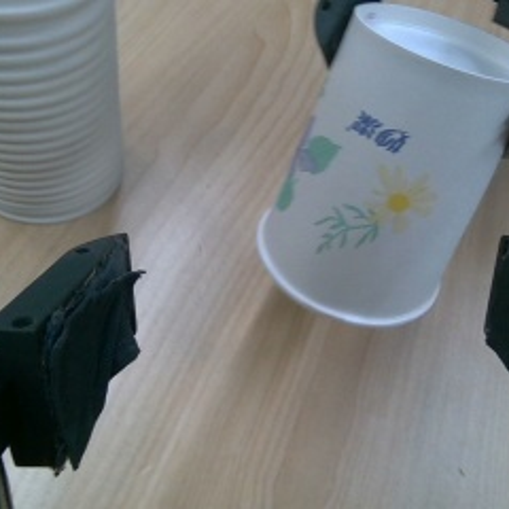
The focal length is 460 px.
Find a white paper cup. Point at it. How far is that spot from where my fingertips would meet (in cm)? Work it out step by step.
Where the fingertips would meet: pixel (306, 281), depth ≈ 11.2 cm
White paper cup: pixel (429, 83), depth ≈ 11.6 cm
Forward = object depth - fingertip depth = 11.6 - 11.2 = 0.4 cm
Right of the fingertips ≈ 3.1 cm
Down from the fingertips ≈ -5.0 cm
Total distance = √(forward² + right² + down²) = √(0.4² + 3.1² + (-5.0)²) = 5.9 cm
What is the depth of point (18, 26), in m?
0.13
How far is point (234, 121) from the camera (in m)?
0.27
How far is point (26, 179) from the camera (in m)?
0.18
